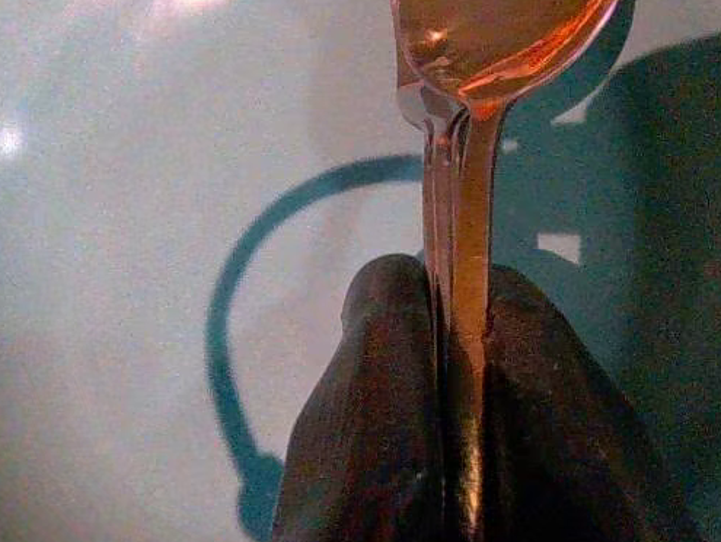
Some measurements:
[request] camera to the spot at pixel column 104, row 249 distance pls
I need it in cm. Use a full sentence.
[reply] The distance between the lens and the spot at pixel column 104, row 249 is 15.5 cm.
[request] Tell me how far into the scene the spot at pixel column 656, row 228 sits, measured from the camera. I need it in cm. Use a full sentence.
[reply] The spot at pixel column 656, row 228 lies at roughly 9.7 cm from the camera.
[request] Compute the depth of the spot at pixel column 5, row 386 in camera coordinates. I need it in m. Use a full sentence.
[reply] The spot at pixel column 5, row 386 lies at roughly 0.148 m from the camera.
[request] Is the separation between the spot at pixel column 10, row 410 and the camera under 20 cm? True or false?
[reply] True.
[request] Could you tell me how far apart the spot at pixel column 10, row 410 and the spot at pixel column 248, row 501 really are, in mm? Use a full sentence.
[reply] The actual distance between the spot at pixel column 10, row 410 and the spot at pixel column 248, row 501 is close to 68 mm.
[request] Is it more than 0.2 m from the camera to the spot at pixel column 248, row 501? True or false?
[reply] False.
